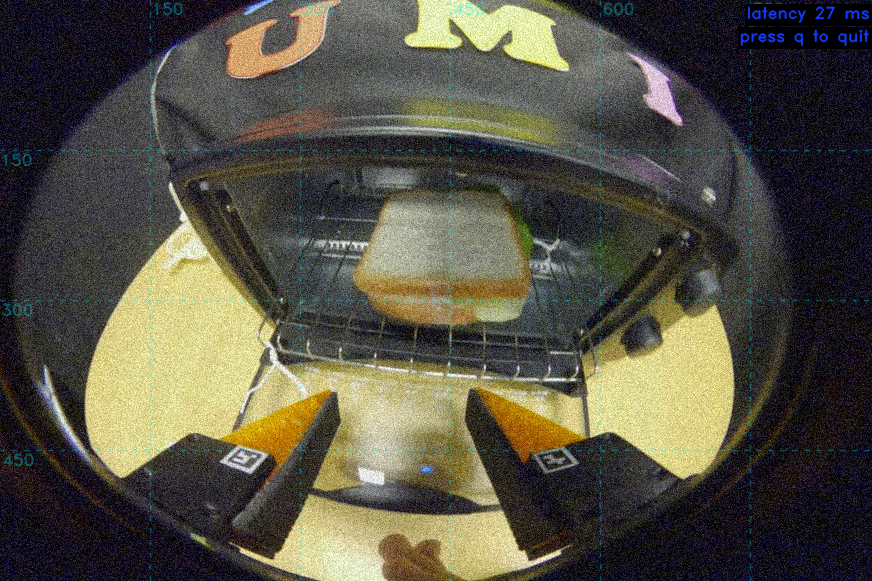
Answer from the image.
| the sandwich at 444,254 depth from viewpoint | 0.143 m |
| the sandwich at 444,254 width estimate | 0.097 m |
